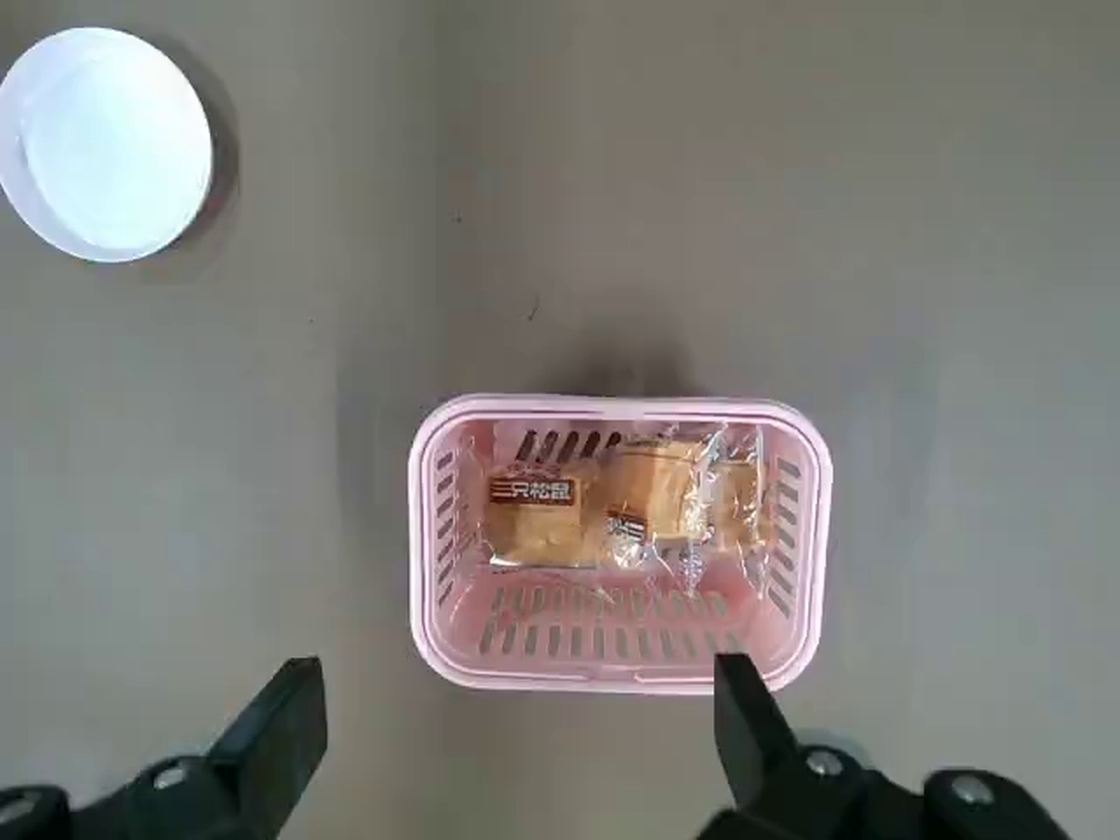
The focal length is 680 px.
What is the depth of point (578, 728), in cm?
62.7
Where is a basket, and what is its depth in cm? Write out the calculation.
Location: (613, 657)
Edge pixels: (409, 539), (824, 551)
Span in pixels = √((824 − 409)² + (551 − 539)²) = 415 px
Physical span ≈ 27.7 cm
Depth = focal length × physical span ÷ span in pixels = 680 × 27.7 ÷ 415 = 45.4 cm
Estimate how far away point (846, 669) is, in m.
0.609
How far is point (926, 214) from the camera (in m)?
0.554
